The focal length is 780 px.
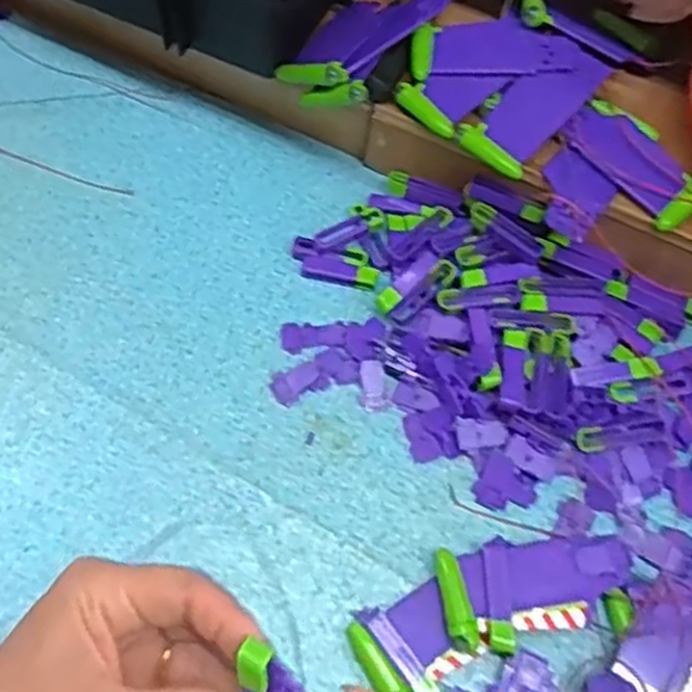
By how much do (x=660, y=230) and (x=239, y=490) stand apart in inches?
10.16

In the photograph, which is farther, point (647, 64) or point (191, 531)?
point (647, 64)

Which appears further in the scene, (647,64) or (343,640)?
(647,64)

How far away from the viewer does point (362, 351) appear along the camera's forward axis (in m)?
0.446

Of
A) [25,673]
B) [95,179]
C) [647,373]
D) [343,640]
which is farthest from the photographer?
[95,179]

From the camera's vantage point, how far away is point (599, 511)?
426 millimetres

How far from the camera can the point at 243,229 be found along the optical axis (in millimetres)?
478

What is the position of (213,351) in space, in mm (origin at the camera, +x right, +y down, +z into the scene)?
(-76, 2, 446)

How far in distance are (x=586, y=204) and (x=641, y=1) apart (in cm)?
12.6

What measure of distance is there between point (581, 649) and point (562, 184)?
22.8cm

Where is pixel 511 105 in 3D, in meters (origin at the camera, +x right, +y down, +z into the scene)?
(0.093, -0.137, 0.437)

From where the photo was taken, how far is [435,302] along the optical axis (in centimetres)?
44.8

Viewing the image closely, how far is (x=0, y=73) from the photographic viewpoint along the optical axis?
51.2 centimetres

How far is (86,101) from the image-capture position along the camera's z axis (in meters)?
0.509

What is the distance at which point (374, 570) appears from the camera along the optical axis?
410mm

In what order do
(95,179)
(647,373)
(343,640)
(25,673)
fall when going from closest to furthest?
(25,673), (343,640), (647,373), (95,179)

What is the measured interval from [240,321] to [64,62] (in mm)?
242

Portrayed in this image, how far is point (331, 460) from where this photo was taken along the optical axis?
0.428 metres

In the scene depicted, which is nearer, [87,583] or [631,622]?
[87,583]

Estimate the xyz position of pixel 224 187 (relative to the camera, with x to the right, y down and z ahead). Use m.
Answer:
(-0.078, -0.102, 0.489)

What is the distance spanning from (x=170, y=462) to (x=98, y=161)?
20.6 cm

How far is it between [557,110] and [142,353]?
269mm

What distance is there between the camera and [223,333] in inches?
17.75
